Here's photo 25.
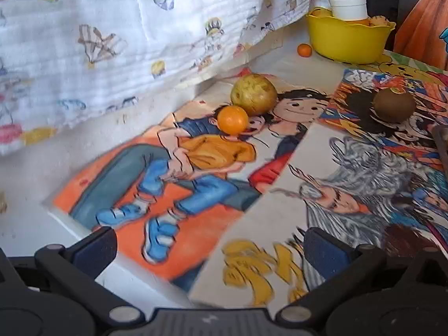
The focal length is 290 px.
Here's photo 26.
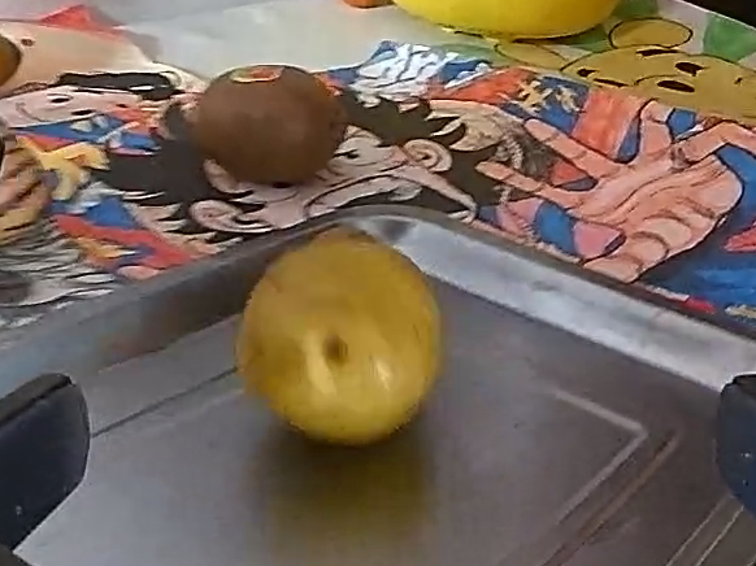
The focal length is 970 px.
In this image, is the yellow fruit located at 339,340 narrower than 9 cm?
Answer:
Yep
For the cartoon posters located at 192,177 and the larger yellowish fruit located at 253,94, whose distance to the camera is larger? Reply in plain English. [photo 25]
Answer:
The larger yellowish fruit lies farther out.
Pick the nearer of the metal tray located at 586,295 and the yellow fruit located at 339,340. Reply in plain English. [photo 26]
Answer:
The yellow fruit is the nearer one.
